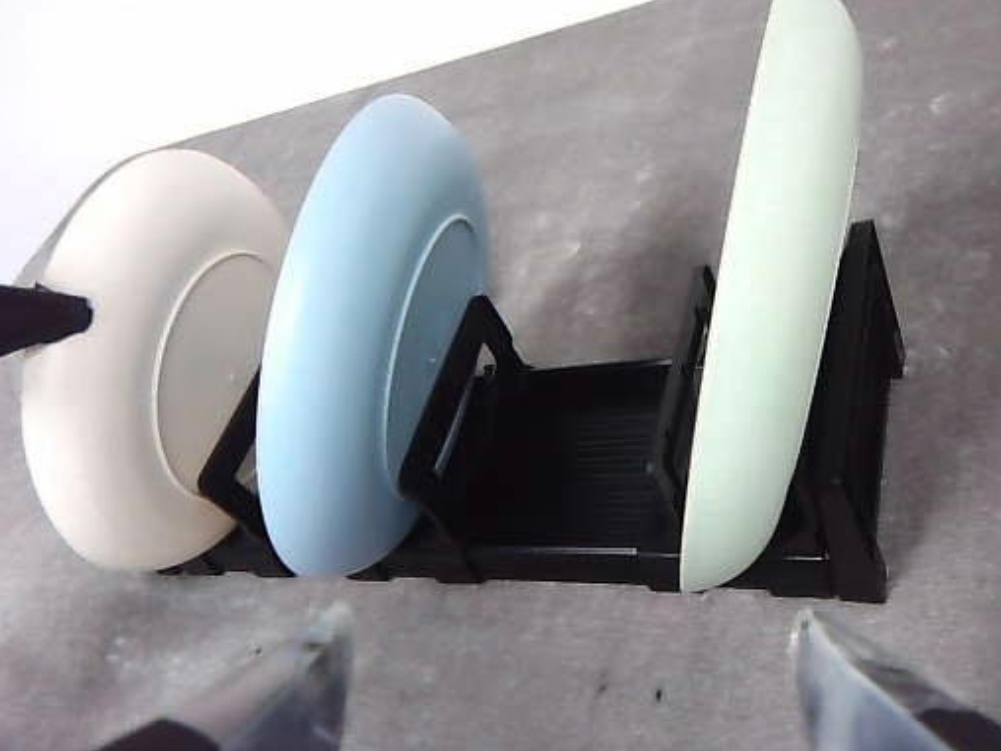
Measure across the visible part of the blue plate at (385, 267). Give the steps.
Actual size ≈ 18.1 cm
Edge pixels: (296, 572), (433, 109)
Size in the image = √((433 − 296)² + (572 − 109)²) = 483 px
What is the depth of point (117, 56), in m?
0.836
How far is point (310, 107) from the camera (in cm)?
81.9
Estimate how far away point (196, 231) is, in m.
0.392
